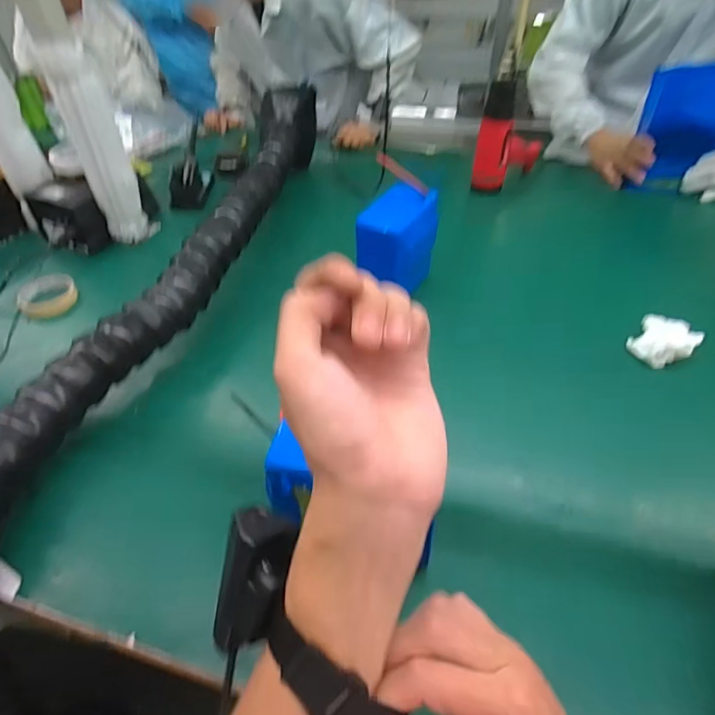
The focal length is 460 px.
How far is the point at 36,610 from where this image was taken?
43.9 centimetres

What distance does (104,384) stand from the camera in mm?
575

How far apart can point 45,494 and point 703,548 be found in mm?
697

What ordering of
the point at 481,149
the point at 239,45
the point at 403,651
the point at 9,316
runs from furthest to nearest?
1. the point at 239,45
2. the point at 481,149
3. the point at 9,316
4. the point at 403,651

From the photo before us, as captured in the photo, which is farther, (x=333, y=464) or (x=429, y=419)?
(x=429, y=419)

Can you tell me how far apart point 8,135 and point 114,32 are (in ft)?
2.968

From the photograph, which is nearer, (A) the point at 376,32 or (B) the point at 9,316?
(B) the point at 9,316

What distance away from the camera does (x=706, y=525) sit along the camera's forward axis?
481mm

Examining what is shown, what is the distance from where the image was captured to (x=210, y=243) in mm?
703

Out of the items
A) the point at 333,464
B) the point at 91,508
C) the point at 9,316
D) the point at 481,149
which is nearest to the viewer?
the point at 333,464

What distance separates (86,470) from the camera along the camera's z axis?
54.8cm

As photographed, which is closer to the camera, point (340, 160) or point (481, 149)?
point (481, 149)

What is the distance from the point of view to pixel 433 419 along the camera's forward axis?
23.9 cm

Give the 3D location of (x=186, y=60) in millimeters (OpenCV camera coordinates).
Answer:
(-649, -1130, 1768)

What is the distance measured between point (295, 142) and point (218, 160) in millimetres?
219

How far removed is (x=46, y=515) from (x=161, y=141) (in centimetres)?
105.3

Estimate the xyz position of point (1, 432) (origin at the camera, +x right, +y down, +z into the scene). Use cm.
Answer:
(-38.6, 8.2, 50.4)

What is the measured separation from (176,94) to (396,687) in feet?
7.070

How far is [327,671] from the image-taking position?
0.211 meters

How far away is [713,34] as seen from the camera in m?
0.983

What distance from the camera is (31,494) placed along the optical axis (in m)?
0.504

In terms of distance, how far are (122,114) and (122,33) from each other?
529 millimetres

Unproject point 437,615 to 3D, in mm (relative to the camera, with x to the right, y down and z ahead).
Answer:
(42, 134, 241)
